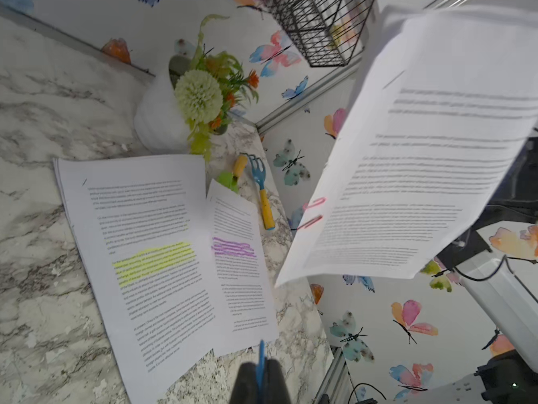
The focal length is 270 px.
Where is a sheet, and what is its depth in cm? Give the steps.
Location: (248, 325)
Endpoints: (239, 195), (246, 347)
Span in the image = sqrt((246 - 239)^2 + (347 - 195)^2) = 152 px
Actual span: about 30.7 cm
Distance from the camera = focal length * actual span / span in the image = 270 * 30.7 / 152 = 54.5 cm
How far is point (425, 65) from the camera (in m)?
0.14
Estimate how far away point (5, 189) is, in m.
0.28
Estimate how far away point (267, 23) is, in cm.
55.7
